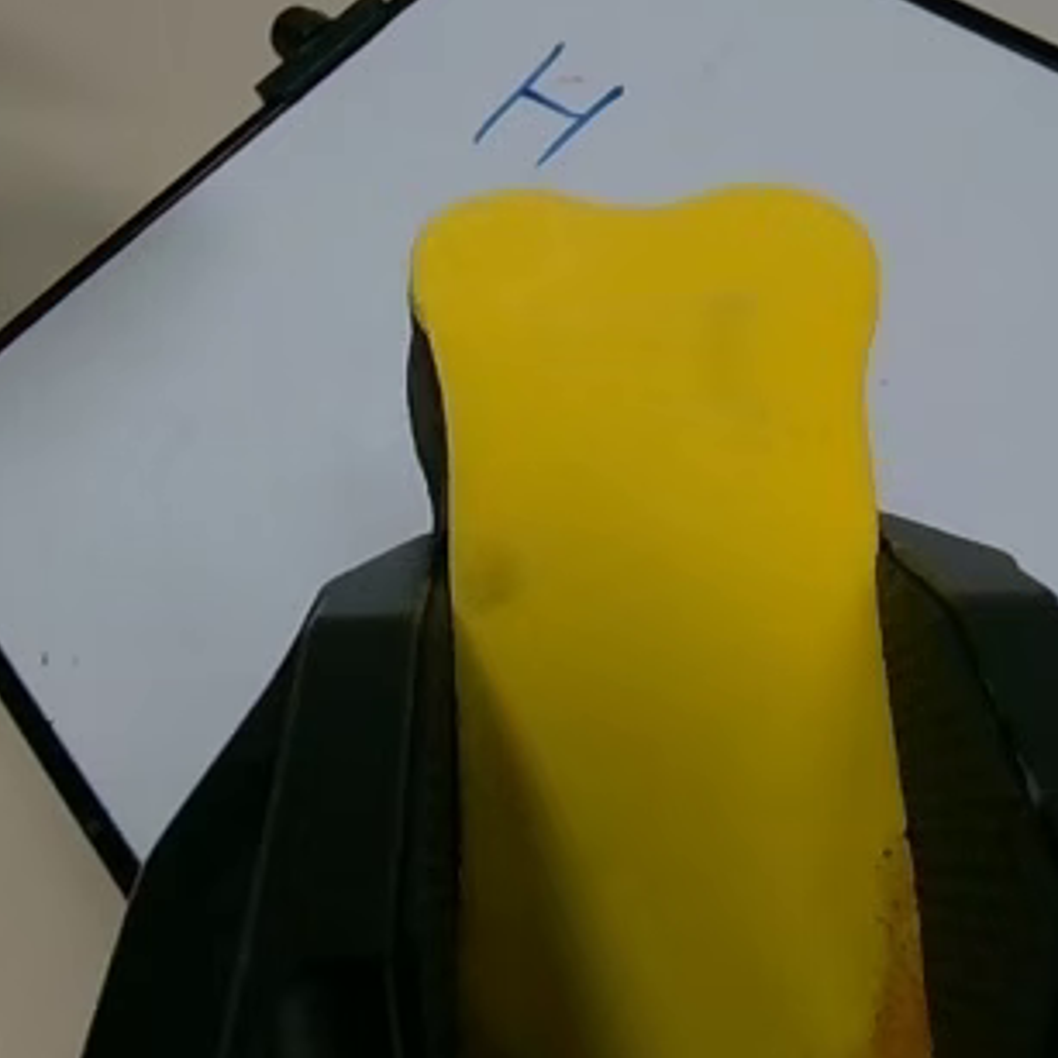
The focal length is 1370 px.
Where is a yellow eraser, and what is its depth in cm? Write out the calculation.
Position in the image: (687, 873)
Edges: (457, 687), (880, 663)
Apparent size = sqrt((880 - 457)^2 + (687 - 663)^2) = 424 px
Real size ≈ 2.8 cm
Distance from the camera = focal length * real size / apparent size = 1370 * 2.8 / 424 = 9.0 cm
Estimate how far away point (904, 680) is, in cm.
8.7
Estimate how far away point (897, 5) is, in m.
0.236
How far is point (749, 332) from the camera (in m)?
0.100
